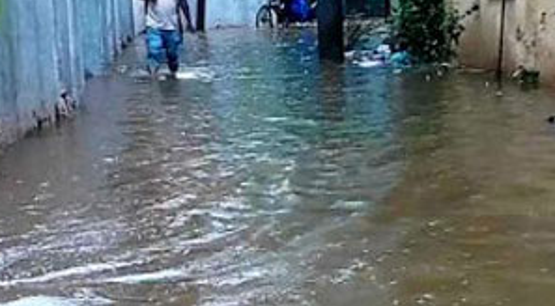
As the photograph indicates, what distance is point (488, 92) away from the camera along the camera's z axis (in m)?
12.3

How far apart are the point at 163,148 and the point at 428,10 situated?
849 cm

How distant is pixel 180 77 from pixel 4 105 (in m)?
7.16

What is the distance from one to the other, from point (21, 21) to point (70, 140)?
3.40ft

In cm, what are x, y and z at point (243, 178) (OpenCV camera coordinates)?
(-22, 17, 758)

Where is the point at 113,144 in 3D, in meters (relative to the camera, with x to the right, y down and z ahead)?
(-1.32, -0.07, 9.28)

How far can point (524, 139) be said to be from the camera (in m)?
8.73

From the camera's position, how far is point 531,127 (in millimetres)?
9326

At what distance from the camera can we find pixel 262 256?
539 centimetres

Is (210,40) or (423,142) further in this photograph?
(210,40)

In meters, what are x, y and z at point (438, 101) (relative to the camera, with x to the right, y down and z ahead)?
(1.60, -0.51, 11.52)

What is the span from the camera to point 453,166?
7.66 metres

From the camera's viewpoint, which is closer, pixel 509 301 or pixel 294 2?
pixel 509 301

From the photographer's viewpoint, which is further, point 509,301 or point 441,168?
point 441,168

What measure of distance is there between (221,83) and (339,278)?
10072 mm

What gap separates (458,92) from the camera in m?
12.3

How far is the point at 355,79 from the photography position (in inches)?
577

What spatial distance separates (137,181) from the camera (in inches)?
296

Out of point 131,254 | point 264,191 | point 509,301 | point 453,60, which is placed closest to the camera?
point 509,301

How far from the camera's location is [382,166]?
25.6ft

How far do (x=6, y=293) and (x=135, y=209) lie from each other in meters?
1.81

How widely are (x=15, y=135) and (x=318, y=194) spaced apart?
3.20 m

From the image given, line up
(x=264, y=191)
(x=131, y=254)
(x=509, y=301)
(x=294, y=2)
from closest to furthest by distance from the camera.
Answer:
(x=509, y=301), (x=131, y=254), (x=264, y=191), (x=294, y=2)
